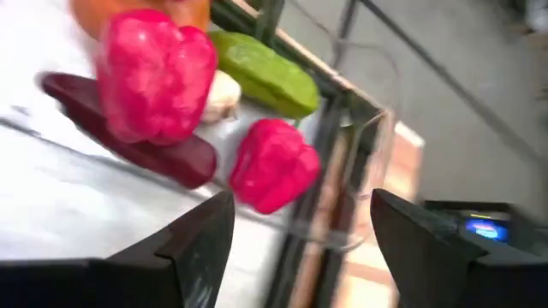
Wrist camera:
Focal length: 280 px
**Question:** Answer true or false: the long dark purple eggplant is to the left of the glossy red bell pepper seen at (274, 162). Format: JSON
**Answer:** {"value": "true"}

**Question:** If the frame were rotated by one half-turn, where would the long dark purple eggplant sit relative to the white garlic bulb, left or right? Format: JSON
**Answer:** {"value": "right"}

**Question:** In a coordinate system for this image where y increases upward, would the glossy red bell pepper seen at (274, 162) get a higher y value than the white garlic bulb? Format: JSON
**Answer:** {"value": "no"}

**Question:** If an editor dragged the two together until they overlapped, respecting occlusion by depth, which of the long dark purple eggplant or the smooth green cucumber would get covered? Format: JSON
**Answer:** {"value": "the smooth green cucumber"}

